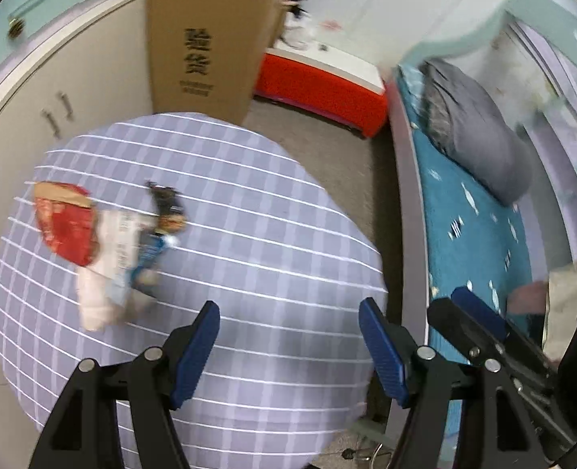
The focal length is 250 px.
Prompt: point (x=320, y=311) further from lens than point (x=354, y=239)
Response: no

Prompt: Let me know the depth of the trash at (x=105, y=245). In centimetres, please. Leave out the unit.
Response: 23

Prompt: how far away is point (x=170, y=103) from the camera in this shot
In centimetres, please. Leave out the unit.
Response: 94

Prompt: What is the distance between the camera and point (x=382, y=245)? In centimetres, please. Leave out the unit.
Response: 123

